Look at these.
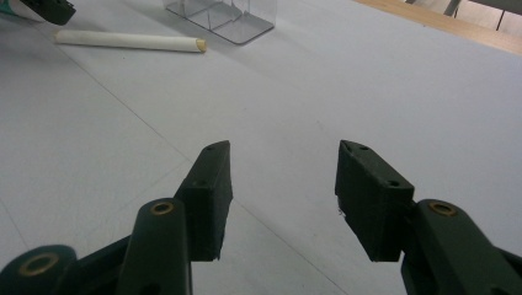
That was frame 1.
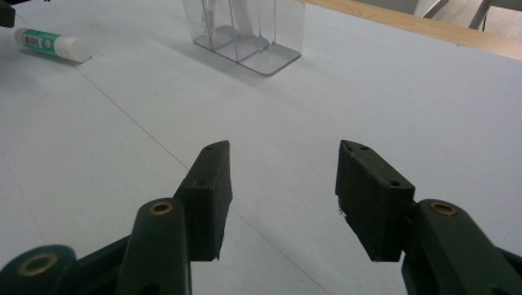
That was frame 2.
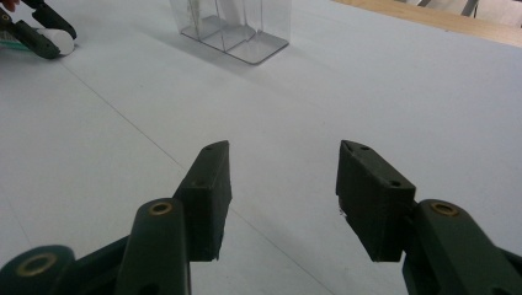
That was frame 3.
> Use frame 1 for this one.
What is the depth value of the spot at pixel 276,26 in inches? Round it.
11
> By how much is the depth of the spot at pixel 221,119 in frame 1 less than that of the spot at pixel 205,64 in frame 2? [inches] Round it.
4
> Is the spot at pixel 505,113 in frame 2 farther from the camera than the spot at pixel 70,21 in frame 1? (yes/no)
no
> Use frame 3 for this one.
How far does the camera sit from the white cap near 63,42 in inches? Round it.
11
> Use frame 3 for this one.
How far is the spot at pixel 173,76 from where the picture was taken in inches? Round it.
10
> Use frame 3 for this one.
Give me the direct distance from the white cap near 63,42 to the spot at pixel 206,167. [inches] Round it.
12
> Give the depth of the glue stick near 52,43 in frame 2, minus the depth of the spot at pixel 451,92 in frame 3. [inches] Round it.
3
